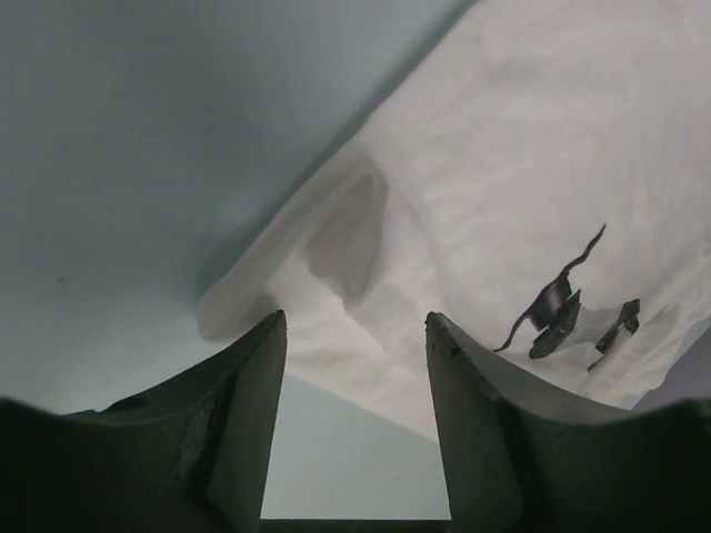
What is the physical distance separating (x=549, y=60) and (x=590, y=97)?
0.147 feet

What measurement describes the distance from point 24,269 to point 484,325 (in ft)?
0.771

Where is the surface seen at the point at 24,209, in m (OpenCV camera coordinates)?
(-0.084, -0.015, 0.107)

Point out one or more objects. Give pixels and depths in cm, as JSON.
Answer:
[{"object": "large white t-shirt", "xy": [500, 167], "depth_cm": 19.9}]

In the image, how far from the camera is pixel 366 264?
18.0cm

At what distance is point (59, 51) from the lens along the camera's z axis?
9.5 centimetres

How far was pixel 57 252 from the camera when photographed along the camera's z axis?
117 mm

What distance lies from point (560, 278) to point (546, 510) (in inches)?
10.41

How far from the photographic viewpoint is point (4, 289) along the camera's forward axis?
4.51 inches

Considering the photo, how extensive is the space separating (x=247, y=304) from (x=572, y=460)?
5.11 inches

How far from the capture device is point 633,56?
0.210m

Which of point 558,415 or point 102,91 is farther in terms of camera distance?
point 102,91

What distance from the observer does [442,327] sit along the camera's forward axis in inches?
4.99

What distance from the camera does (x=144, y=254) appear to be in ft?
0.429

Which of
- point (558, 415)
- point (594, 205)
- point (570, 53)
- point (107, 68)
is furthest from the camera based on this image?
point (594, 205)

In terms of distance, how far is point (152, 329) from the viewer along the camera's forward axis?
146mm

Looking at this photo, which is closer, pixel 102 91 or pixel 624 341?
pixel 102 91

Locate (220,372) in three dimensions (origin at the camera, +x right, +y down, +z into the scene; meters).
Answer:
(-0.030, 0.022, 0.093)
